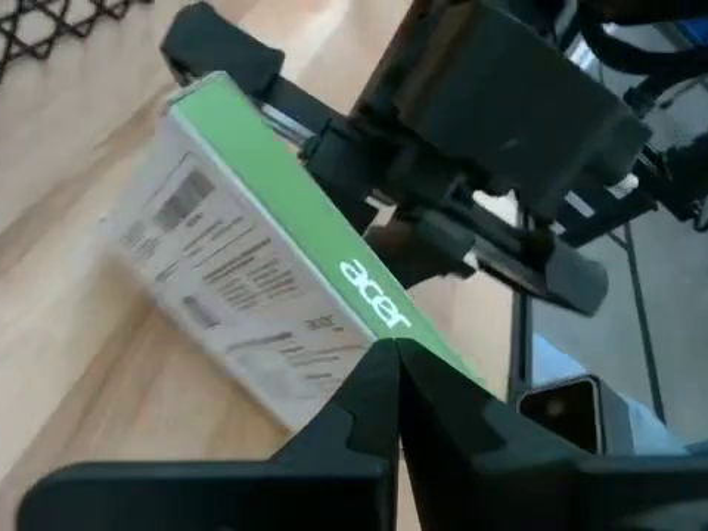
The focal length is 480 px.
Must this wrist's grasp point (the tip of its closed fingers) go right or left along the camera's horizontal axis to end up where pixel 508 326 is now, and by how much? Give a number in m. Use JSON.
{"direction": "right", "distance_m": 0.083}

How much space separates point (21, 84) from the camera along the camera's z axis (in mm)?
184

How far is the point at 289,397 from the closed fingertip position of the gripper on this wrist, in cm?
6.5

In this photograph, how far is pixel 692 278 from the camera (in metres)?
3.24

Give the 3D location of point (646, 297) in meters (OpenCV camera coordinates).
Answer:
(1.648, 0.179, 2.691)

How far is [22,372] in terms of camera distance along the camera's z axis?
0.14 m

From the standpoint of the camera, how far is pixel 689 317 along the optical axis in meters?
2.89

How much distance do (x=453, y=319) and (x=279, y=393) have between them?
0.419 ft

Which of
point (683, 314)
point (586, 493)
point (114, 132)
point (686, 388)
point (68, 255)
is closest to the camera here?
point (586, 493)

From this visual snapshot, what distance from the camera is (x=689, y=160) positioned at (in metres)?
0.58

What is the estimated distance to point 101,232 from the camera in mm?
174

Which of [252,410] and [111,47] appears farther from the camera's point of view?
[111,47]

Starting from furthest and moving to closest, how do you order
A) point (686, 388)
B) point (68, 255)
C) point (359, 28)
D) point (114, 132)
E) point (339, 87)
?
point (686, 388), point (359, 28), point (339, 87), point (114, 132), point (68, 255)

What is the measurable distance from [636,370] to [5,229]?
2587 mm

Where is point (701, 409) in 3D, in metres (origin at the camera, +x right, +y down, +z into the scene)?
(1.769, 0.733, 2.424)

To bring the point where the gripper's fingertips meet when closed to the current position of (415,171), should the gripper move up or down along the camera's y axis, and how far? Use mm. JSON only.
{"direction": "up", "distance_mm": 51}

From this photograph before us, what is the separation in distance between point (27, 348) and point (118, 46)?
0.15 m

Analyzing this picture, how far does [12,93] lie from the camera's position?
18.0 centimetres

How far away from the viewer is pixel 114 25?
0.22 m

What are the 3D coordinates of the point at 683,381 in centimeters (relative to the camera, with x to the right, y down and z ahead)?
(170.8, 60.1, 246.8)

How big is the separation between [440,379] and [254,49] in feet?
0.41

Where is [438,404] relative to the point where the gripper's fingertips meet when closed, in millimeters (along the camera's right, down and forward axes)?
(4, 1, -36)

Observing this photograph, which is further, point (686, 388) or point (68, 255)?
point (686, 388)

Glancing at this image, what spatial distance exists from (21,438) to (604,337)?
246.0 centimetres

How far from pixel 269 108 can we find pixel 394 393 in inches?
4.60

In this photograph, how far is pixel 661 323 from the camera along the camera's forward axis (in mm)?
2633
